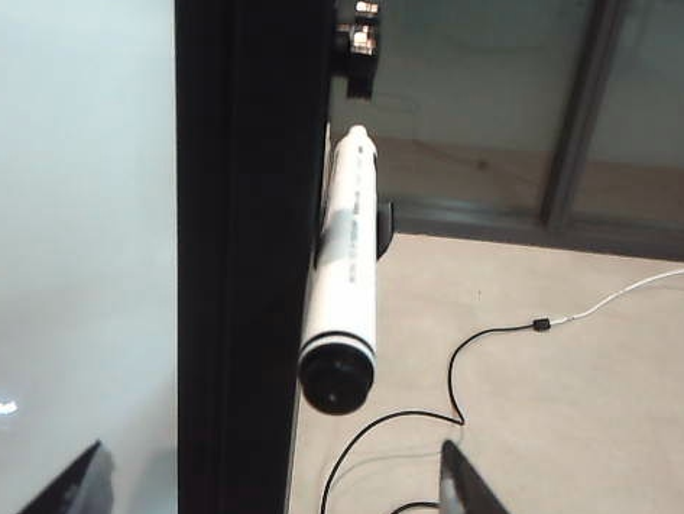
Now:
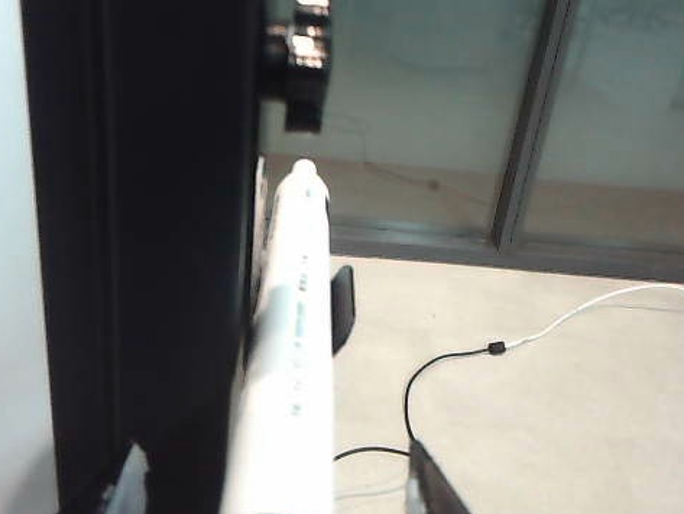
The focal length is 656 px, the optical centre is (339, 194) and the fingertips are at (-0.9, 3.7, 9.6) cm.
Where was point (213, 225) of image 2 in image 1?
[297, 160]
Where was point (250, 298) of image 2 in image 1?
[320, 217]
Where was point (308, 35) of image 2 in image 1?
[364, 31]
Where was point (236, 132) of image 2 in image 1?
[314, 96]
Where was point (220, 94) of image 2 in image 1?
[305, 70]
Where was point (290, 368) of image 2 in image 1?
[347, 258]
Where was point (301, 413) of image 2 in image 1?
[355, 282]
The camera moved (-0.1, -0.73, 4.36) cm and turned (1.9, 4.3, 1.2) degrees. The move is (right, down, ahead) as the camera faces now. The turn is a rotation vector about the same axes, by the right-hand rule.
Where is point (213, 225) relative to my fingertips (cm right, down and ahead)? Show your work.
Same point in image 1: (297, 160)
Lens distortion: small
Without the rotation = (297, 160) rotated by (-1.9, -4.3, -1.2) degrees = (247, 183)
Disparity in y = 183 - 225 = -42 px
Pixels from centre = 183 - 194 = -11 px
Depth = (focal length × move down - pixels from centre × move ahead) / disparity = (656 × (-0.73) - (-11) × 4.36) / (-42) = (-478.88 - (-47.96)) / (-42) = -430.92 / (-42) = 10.3 cm
Right of the camera = (x - centre x) × depth / focal length = (213 - 339) × 10.3 / 656 = -2.0 cm
Down from the camera = (y - centre y) × depth / focal length = (225 - 194) × 10.3 / 656 = 0.5 cm
Offset = (right, down, depth) - fingertips = (-2.0, 0.5, 10.3) - (-0.9, 3.7, 9.6) = (-1.1, -3.2, 0.7) cm
Between the fingers? no
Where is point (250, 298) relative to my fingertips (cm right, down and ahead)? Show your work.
Same point in image 1: (320, 217)
Lens distortion: small
Without the rotation = (320, 217) rotated by (-1.9, -4.3, -1.2) degrees = (271, 240)
Disparity in y = 240 - 298 = -58 px
Pixels from centre = 240 - 194 = 46 px
Depth = (focal length × move down - pixels from centre × move ahead) / disparity = (656 × (-0.73) - 46 × 4.36) / (-58) = (-478.88 - 200.56) / (-58) = -679.44 / (-58) = 11.7 cm
Right of the camera = (x - centre x) × depth / focal length = (250 - 339) × 11.7 / 656 = -1.6 cm
Down from the camera = (y - centre y) × depth / focal length = (298 - 194) × 11.7 / 656 = 1.9 cm
Offset = (right, down, depth) - fingertips = (-1.6, 1.9, 11.7) - (-0.9, 3.7, 9.6) = (-0.7, -1.8, 2.1) cm
Between the fingers? no
